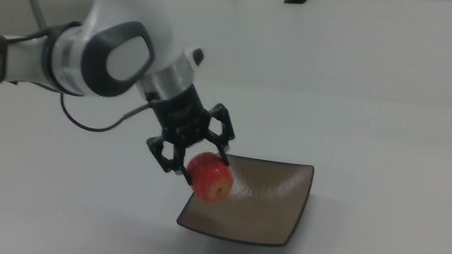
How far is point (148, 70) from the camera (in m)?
0.737
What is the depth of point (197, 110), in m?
0.796
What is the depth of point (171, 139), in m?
0.824
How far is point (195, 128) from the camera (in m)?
0.819
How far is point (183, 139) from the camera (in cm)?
82.0
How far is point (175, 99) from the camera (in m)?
0.776
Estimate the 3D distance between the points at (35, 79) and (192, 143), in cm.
26.4
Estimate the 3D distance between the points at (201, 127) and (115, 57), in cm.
22.0
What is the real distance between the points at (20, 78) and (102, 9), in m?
0.149
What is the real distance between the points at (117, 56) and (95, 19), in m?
0.062
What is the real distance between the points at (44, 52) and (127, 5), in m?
0.134
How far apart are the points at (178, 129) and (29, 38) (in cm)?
26.2
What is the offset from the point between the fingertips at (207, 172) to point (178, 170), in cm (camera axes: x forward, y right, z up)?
-2.6, -4.9, 0.6
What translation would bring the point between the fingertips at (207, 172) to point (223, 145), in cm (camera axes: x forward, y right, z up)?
-2.6, 2.6, 4.7
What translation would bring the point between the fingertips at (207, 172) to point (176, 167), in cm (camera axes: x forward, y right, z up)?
-3.6, -5.1, 1.3
